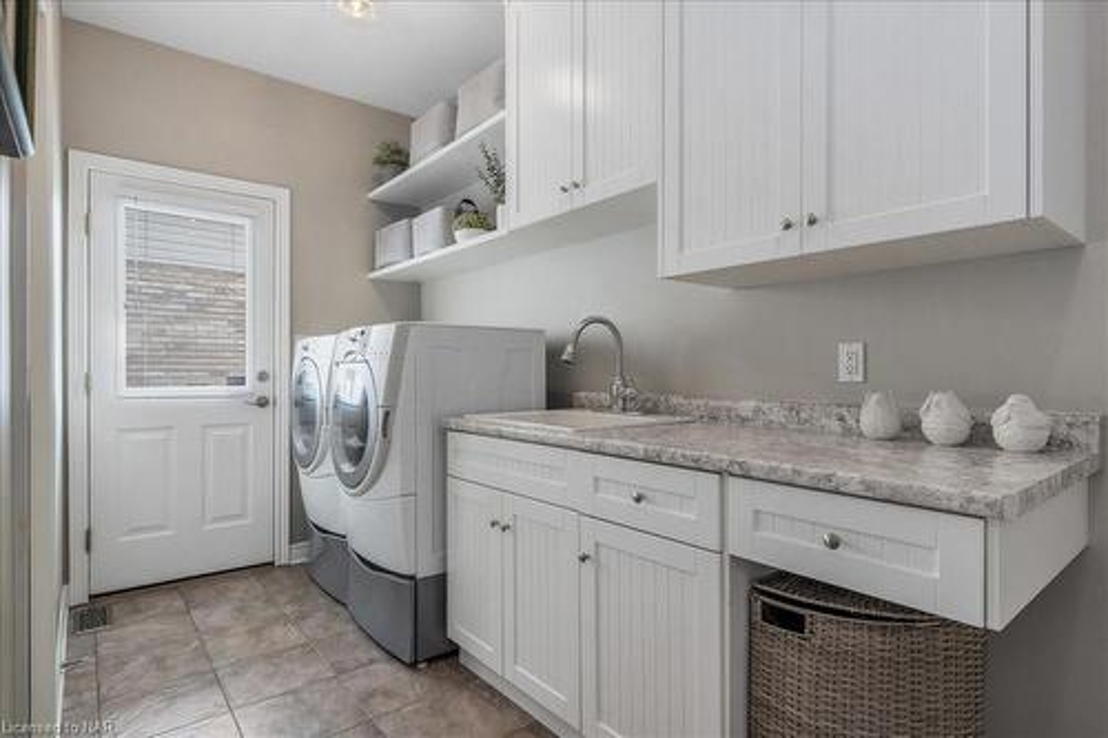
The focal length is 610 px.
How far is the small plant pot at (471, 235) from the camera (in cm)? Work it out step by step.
Edge pixels: (454, 240), (488, 231)
Real size ≈ 16.4 cm
Apparent size = √((488 − 454)² + (240 − 231)²) = 35 px
Distance from the camera = focal length × real size ÷ apparent size = 610 × 16.4 ÷ 35 = 285.8 cm
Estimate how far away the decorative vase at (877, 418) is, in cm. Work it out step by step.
Edge pixels: (879, 391), (879, 440)
Real size ≈ 12.3 cm
Apparent size = 440 − 391 = 49 px
Distance from the camera = focal length × real size ÷ apparent size = 610 × 12.3 ÷ 49 = 153.1 cm
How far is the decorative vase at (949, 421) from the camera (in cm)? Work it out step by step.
Edge pixels: (946, 390), (946, 446)
Real size ≈ 12.8 cm
Apparent size = 446 − 390 = 56 px
Distance from the camera = focal length × real size ÷ apparent size = 610 × 12.8 ÷ 56 = 139.4 cm
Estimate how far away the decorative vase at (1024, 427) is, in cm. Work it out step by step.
Edge pixels: (989, 423), (1052, 423)
Real size ≈ 13.4 cm
Apparent size = 1052 − 989 = 63 px
Distance from the camera = focal length × real size ÷ apparent size = 610 × 13.4 ÷ 63 = 129.7 cm
